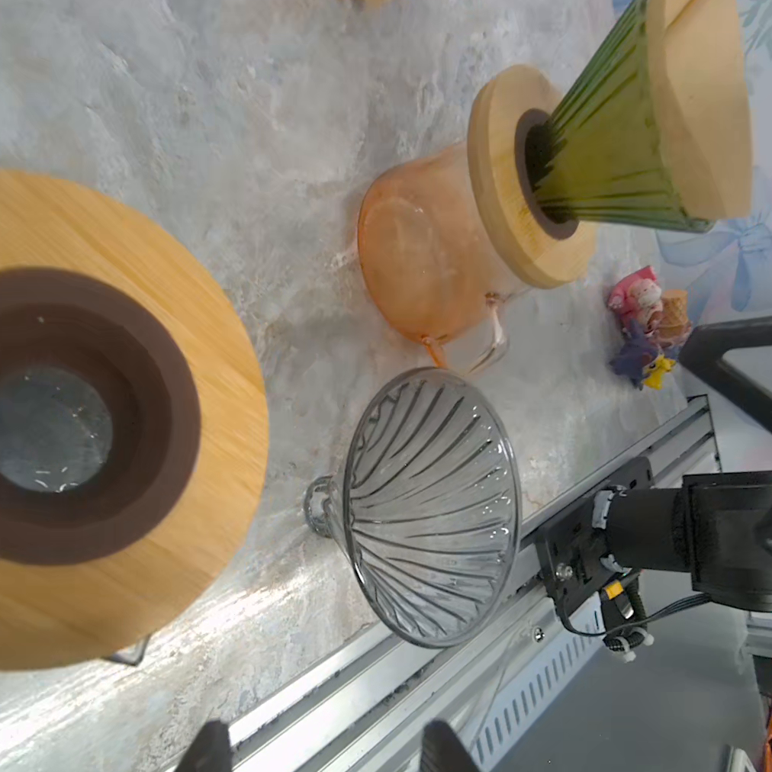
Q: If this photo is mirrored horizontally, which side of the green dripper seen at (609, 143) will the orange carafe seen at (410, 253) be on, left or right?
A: Right.
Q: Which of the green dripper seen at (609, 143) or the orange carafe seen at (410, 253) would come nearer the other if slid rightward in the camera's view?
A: The orange carafe.
